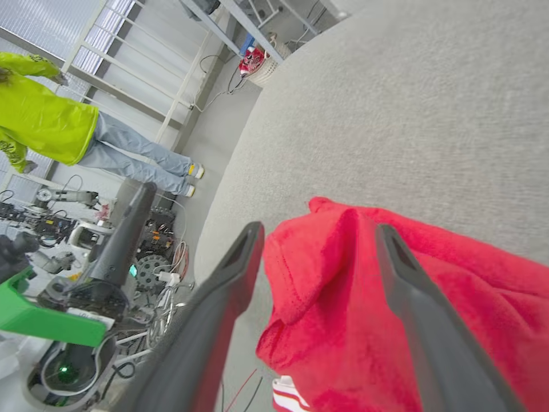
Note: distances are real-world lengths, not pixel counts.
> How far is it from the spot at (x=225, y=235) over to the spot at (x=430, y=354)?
Roughly 42.3 cm.
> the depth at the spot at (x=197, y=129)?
The spot at (x=197, y=129) sits about 349.5 cm away.
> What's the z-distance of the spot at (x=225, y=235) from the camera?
Estimated at 46.7 cm.
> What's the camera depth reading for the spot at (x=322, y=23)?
The spot at (x=322, y=23) sits about 145.4 cm away.
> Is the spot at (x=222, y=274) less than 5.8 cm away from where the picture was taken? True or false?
false
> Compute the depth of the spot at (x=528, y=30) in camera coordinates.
Somewhere near 16.1 cm.
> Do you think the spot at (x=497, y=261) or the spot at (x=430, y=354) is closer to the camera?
The spot at (x=430, y=354) is nearer.
